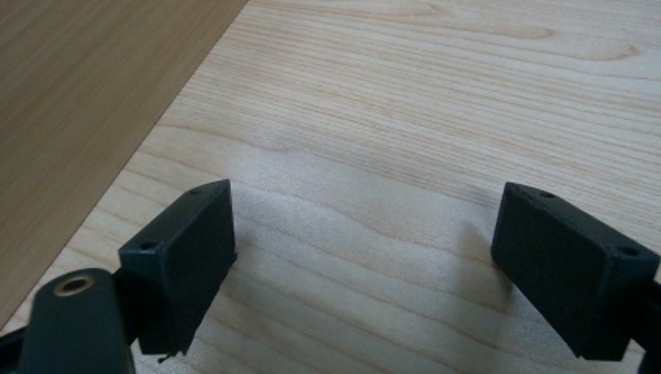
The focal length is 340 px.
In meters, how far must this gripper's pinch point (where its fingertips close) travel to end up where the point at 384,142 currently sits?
0.028

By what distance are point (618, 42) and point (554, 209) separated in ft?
0.403

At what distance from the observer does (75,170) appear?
3.88 inches

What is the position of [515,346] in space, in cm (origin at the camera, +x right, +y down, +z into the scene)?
(5.0, 4.3, 9.0)

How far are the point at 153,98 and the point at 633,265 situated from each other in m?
0.138

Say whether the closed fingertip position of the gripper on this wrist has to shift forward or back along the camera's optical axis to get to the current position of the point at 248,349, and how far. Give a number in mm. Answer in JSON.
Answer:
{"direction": "back", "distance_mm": 23}

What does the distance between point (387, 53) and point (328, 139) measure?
0.050 meters

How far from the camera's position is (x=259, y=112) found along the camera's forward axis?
127mm

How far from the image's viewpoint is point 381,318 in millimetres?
93

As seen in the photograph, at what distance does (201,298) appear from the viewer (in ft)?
0.247

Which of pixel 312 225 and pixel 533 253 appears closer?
pixel 533 253

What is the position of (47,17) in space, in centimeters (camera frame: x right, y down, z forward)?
(-6.7, -4.0, 8.0)

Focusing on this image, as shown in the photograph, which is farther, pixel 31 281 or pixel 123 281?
pixel 31 281

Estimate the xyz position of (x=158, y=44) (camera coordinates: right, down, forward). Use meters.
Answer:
(-0.058, -0.049, 0.115)

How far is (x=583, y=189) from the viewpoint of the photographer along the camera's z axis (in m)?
0.112

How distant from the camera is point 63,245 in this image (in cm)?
10.2

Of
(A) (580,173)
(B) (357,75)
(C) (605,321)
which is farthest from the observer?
(B) (357,75)

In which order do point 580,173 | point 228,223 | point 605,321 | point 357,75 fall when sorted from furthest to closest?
point 357,75, point 580,173, point 228,223, point 605,321

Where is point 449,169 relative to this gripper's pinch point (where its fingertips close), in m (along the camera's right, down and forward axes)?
(0.032, -0.015, 0.003)

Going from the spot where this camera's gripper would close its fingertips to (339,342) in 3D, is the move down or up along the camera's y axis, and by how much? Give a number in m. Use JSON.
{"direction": "down", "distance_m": 0.033}

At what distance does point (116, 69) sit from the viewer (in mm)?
102

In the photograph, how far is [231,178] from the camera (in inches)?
4.48

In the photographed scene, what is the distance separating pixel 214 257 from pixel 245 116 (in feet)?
0.205

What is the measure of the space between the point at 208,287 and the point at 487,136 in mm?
104

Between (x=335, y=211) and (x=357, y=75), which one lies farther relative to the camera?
(x=357, y=75)

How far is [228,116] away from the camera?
12.6 centimetres

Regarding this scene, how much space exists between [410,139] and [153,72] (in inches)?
3.65
